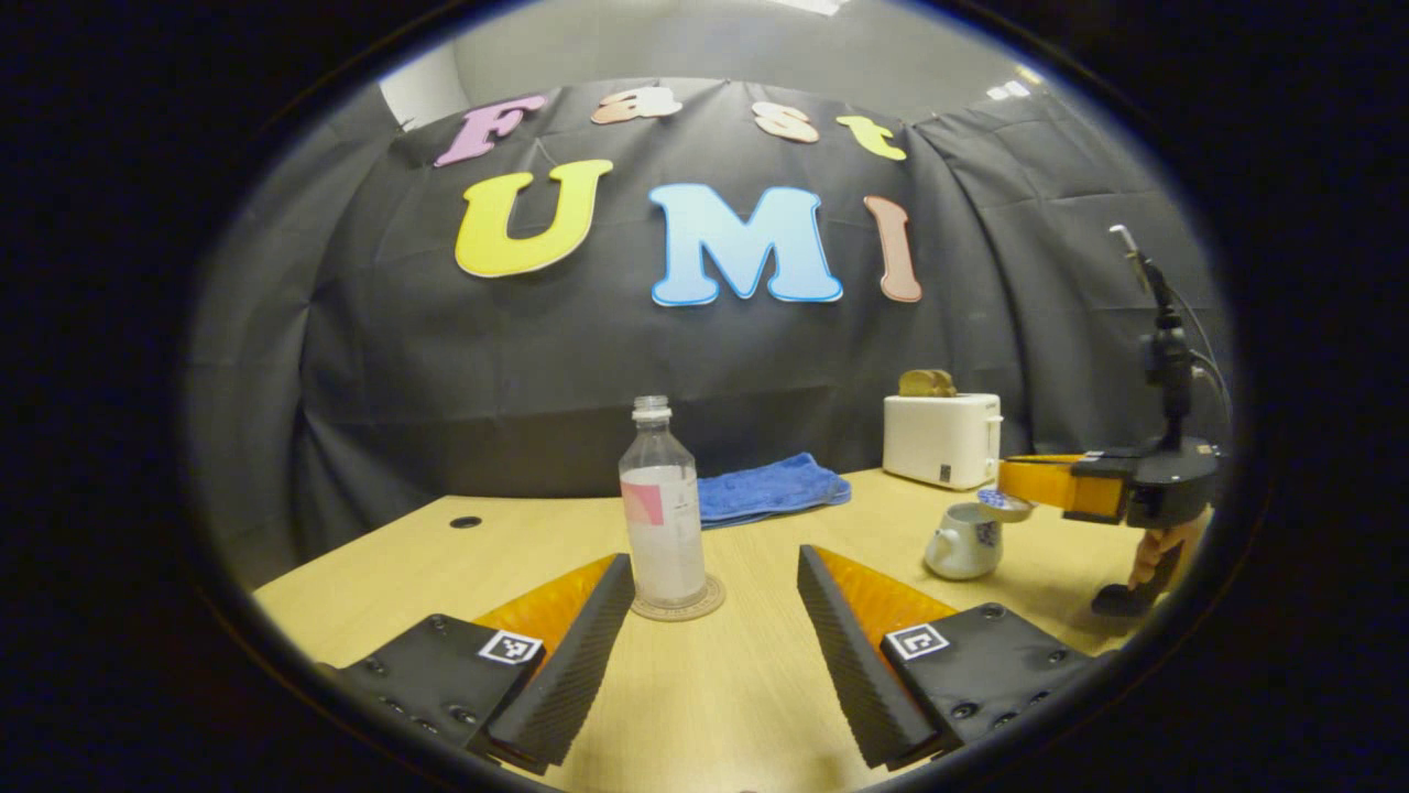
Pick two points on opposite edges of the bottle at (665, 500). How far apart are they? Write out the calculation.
Physical size ≈ 6.0 cm
Edges: (624, 506), (697, 497)
Apparent size = √((697 - 624)² + (506 - 497)²) = 74 px
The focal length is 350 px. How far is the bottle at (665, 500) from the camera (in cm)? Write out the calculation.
Distance from the camera = focal length · physical size / apparent size = 350 · 6.0 / 74 = 28.4 cm
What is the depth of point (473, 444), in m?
0.58
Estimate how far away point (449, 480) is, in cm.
57.9
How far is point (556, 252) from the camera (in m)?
0.58
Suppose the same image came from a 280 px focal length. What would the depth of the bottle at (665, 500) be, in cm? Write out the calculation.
Distance from the camera = focal length · physical size / apparent size = 280 · 6.0 / 74 = 22.7 cm
